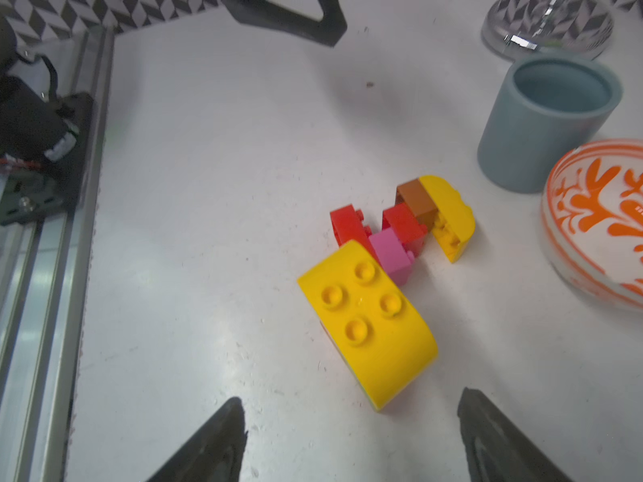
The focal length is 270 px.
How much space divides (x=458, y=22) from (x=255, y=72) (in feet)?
0.968

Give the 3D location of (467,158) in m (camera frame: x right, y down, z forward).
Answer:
(0.143, -0.075, 0.260)

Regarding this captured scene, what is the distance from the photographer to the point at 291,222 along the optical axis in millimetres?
245

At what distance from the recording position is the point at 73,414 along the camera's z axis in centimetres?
18.6

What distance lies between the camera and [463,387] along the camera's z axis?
0.167 meters

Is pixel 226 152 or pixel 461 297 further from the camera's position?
pixel 226 152

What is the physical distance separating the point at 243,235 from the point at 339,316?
155 millimetres

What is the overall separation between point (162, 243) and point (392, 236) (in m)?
0.203

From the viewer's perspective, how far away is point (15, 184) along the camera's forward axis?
0.955 feet

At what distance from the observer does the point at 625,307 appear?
5.84 inches

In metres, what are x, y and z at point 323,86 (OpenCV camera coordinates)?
(0.004, -0.178, 0.341)

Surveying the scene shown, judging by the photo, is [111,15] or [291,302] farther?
[111,15]

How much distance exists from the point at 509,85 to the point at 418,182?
9.2cm

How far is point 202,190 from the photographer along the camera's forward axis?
0.276 meters

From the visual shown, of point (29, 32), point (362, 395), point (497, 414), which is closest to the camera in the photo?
point (497, 414)

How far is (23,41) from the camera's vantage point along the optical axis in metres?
0.478

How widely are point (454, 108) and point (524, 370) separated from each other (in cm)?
25.2

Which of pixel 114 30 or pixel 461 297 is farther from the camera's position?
pixel 114 30

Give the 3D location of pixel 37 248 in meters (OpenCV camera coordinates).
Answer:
(-0.262, 0.007, 0.260)

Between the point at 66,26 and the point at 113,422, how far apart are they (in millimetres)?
599

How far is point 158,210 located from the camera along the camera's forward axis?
26.9 centimetres

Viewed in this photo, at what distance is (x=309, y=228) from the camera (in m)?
0.240

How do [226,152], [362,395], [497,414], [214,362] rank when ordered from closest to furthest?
1. [497,414]
2. [362,395]
3. [214,362]
4. [226,152]
